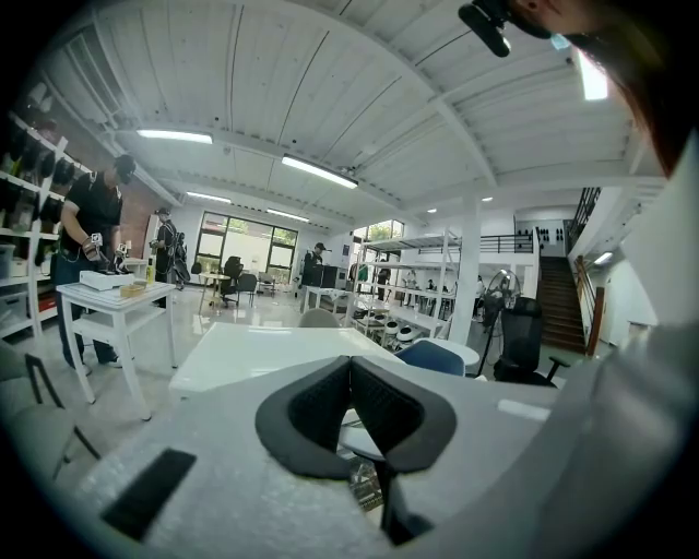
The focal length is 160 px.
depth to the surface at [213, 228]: 165 in.
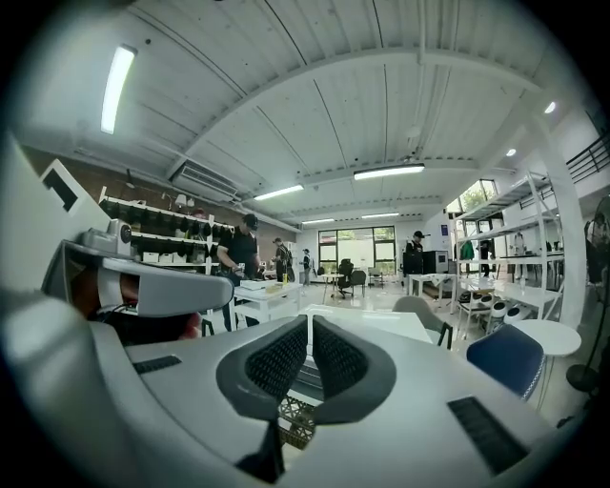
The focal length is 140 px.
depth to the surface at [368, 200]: 163 in.
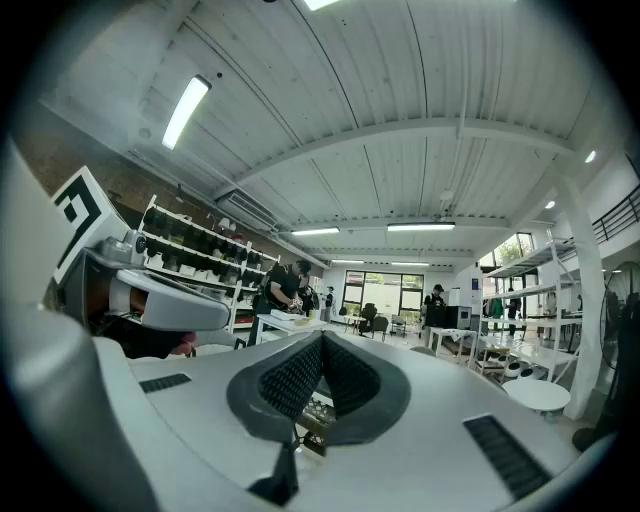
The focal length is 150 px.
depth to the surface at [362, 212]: 118 in.
